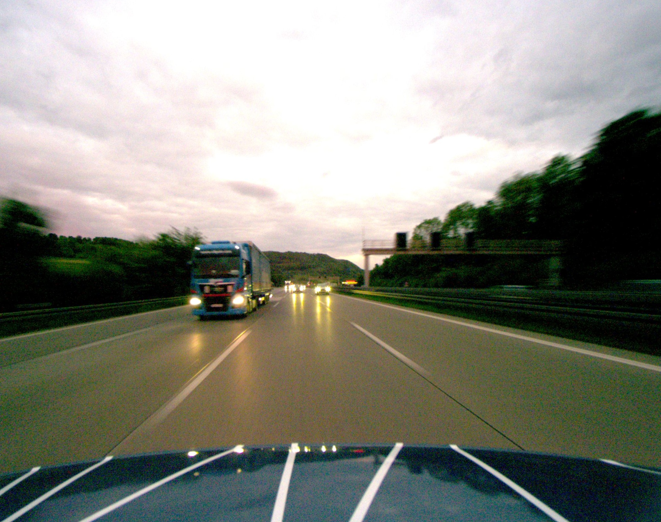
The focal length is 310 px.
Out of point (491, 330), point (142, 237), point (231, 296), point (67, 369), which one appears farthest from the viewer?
point (142, 237)

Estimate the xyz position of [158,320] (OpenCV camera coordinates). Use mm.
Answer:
(-8667, 2988, 14354)

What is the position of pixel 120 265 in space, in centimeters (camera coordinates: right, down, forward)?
(-1869, 42, 2544)

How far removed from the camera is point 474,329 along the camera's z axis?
10.8m

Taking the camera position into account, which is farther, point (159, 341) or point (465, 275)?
point (465, 275)

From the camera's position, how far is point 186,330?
11456 mm

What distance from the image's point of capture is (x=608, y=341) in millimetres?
8159

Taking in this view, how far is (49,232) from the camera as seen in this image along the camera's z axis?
15.8 metres

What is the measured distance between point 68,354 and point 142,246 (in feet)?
84.2

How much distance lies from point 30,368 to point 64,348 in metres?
2.20

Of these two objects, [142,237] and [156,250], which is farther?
[156,250]

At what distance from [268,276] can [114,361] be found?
1936 centimetres

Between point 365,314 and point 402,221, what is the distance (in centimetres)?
2506

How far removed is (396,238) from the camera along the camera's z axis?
128ft

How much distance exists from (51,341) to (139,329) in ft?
9.60

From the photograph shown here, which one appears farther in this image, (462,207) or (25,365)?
(462,207)

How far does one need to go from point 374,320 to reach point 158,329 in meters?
8.95

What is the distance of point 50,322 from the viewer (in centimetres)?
1152

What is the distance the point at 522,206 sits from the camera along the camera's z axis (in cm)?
6076

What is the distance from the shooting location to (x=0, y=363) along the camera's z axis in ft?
20.0

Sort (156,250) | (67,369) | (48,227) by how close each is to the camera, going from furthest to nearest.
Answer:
1. (156,250)
2. (48,227)
3. (67,369)

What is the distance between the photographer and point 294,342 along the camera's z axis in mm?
8627

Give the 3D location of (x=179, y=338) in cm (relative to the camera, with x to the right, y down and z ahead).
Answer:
(-494, 251, 932)
